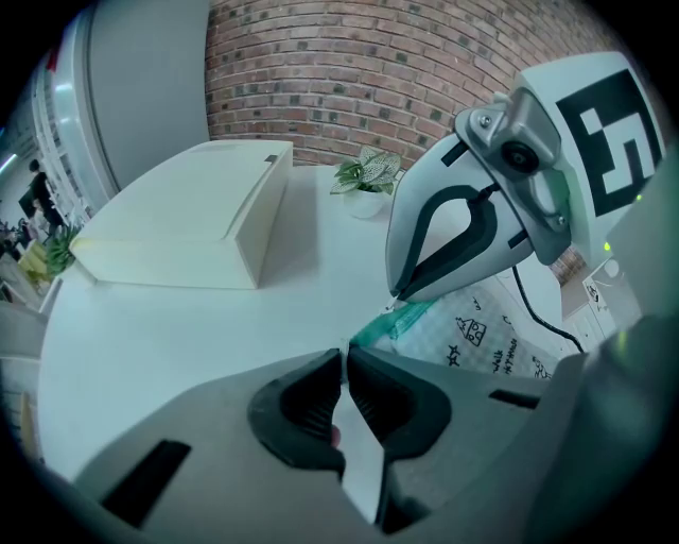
Is the point at (x=298, y=252) more remote from the camera than the point at (x=292, y=169)? Write 1 for yes and 0 for no.

0

Check whether the distance from the camera to the point at (x=237, y=279) exceeds 63 mm. Write 1 for yes and 0 for no.

1

Tell me how far into the scene the point at (x=413, y=285) sits, measured from the camera. Measure in mm. No need to be exact.

The depth is 113 mm.

